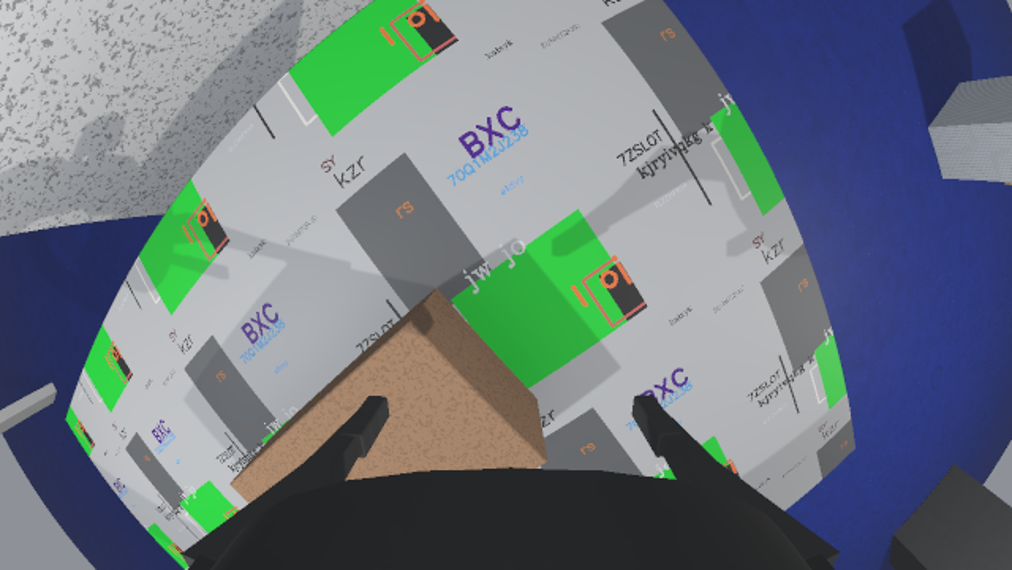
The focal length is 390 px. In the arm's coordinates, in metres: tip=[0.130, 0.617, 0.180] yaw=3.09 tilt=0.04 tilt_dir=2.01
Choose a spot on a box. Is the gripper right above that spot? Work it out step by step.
Box: pixel (427, 401)
Spot straight below the gripper: (507, 320)
Error right in the image ≈ -0.034 m
Error up in the image ≈ -0.016 m
Image right, in the arm's axes = (cos(yaw), sin(yaw)) = (cos(3.09), sin(3.09)) = (-0.999, 0.052)
Image up, in the arm's axes = (-sin(yaw), cos(yaw)) = (-0.052, -0.999)
Move = error right × image right + error up × image up = -0.034 × (-0.999, 0.052) + (-0.016) × (-0.052, -0.999) = (0.035, 0.014) m
Goal = tip + move = (0.130, 0.617) + (0.035, 0.014) = (0.165, 0.631) m
Length of the move = √(0.035² + 0.014²) = 0.038 m
Lined up (within 0.02 m)? 0.038 ≥ 0.02, so no
